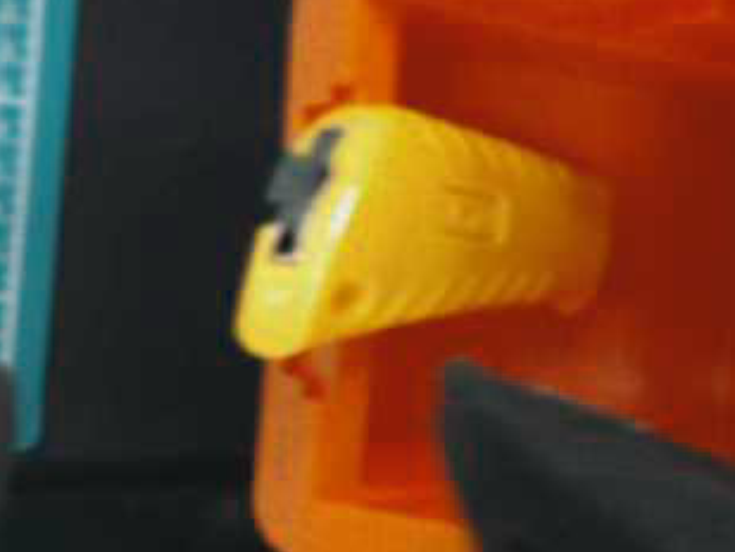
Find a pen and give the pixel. There isn't a pen in this view.
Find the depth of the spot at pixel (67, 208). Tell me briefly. The camera is 38.9 centimeters from the spot at pixel (67, 208).
